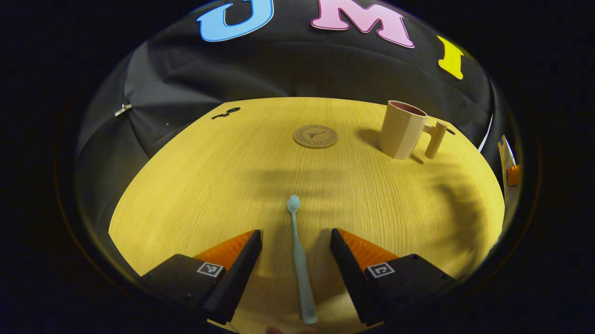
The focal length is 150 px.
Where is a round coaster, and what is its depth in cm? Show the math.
Position in the image: (314, 136)
Edges: (293, 136), (337, 136)
Apparent size = 337 - 293 = 44 px
Real size ≈ 9.1 cm
Depth = focal length · real size / apparent size = 150 · 9.1 / 44 = 31.0 cm
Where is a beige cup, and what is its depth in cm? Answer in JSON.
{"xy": [406, 118], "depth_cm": 17.3}
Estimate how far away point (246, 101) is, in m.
0.55
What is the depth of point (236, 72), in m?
0.41
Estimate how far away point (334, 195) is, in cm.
18.9
